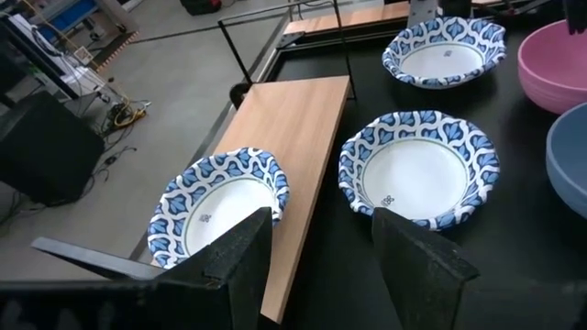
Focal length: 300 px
If you were moving the blue bowl seen at (567, 133) instead, would you move it left or right, as the camera sees it, to put it dead centre?

left

Sweeping your eyes across from the right edge, would the blue bowl seen at (567, 133) be seen before or after the midpoint?

before

